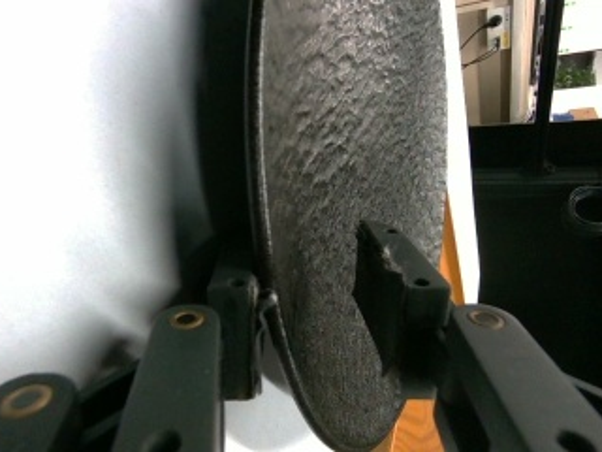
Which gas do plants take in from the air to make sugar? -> Carbon dioxide
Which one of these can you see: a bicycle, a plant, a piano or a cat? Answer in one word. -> Plant
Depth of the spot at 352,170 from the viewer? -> about 154 mm
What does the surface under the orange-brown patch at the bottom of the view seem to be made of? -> It seems to be made of wood, or something with a wood-like look.
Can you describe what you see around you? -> My dark gripper fingers are closed around a dark grey object with a rough texture and a rounded end. There is a pale, blurry surface on the left and a black, box-like object on the right. In the background at the top right I can see plugs in a wall outlet and some green leaves.
